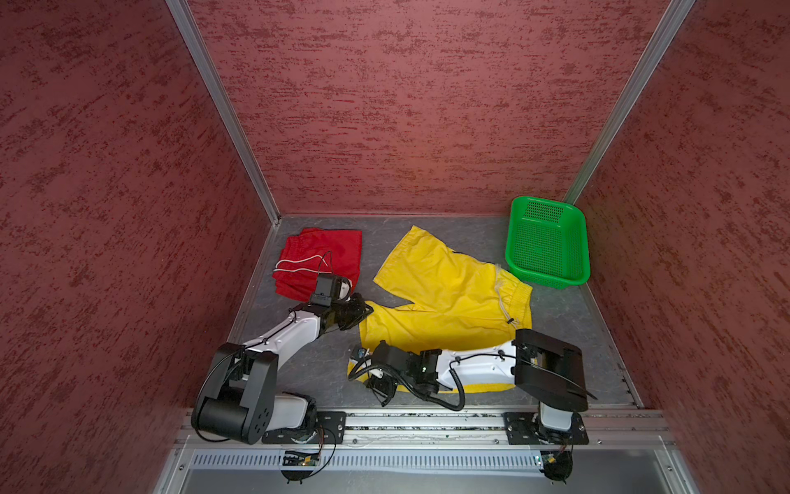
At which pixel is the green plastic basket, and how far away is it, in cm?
(547, 245), 113.7 cm
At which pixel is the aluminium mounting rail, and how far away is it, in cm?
(393, 431), 75.9 cm
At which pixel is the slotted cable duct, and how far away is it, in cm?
(337, 460), 71.3 cm
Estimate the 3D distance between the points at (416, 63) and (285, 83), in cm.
38.2
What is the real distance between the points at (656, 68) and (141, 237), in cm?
133.8
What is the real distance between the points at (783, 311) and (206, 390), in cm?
97.5
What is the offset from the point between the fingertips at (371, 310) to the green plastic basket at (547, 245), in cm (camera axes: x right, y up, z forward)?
64.7, 19.8, 23.4
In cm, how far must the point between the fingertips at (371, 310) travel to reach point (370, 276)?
15.7
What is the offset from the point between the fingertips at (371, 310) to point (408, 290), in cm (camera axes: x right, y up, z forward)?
11.5, 4.6, 11.0
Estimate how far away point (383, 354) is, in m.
0.641
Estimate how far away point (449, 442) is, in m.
0.740
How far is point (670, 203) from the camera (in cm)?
76.0
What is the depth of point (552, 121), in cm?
95.7
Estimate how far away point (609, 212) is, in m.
0.988
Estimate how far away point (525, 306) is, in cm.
95.6
